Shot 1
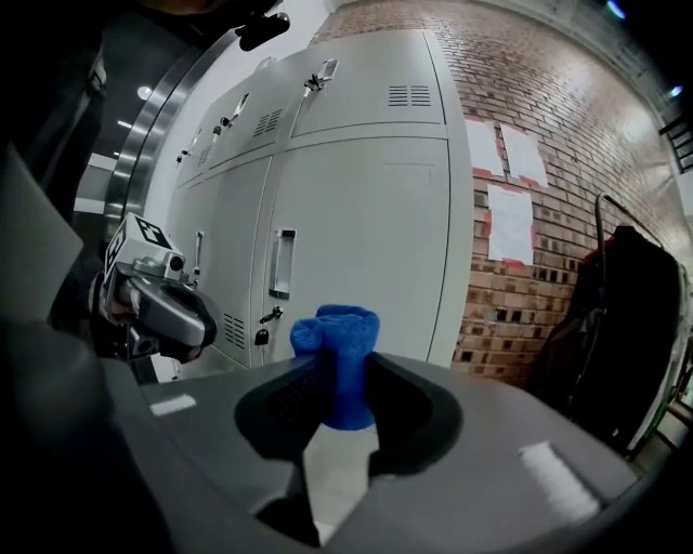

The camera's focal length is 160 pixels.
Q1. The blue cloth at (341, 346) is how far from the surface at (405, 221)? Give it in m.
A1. 0.161 m

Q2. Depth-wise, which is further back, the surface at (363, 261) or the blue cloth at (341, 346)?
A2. the surface at (363, 261)

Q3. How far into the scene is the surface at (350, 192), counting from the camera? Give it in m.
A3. 0.209 m

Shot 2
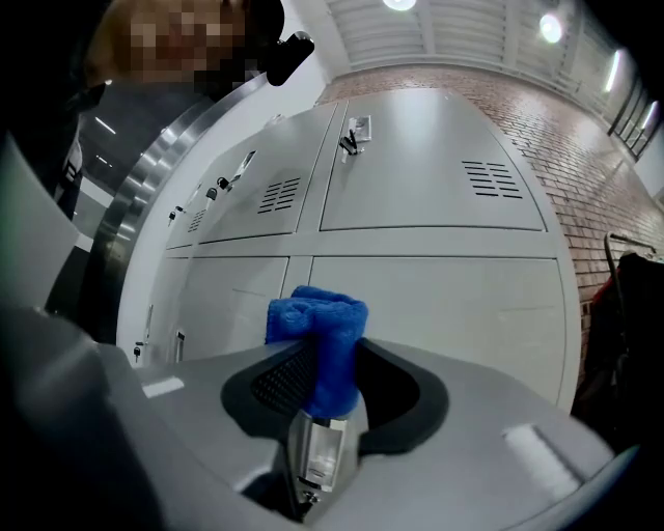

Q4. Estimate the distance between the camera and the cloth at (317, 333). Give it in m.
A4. 0.101 m

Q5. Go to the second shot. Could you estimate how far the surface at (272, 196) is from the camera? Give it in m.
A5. 0.229 m

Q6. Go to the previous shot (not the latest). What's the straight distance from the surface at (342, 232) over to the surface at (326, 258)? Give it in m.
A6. 0.041 m

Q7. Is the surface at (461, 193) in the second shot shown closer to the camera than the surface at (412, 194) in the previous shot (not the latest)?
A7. yes

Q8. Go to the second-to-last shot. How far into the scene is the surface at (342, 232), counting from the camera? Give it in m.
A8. 0.213 m

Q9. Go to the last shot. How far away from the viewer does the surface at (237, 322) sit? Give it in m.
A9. 0.167 m

